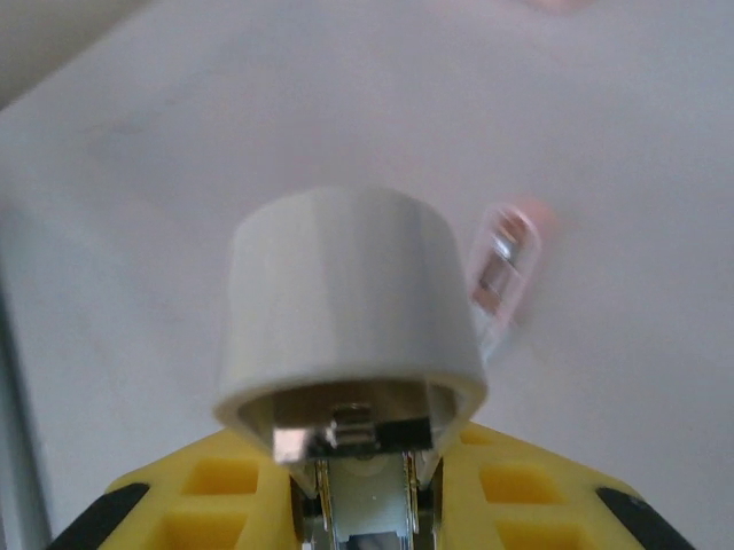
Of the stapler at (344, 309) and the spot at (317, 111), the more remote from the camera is the spot at (317, 111).
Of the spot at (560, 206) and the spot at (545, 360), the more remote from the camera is the spot at (560, 206).
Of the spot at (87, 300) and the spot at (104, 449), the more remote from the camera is the spot at (87, 300).
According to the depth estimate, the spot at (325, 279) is 5 centimeters from the camera.
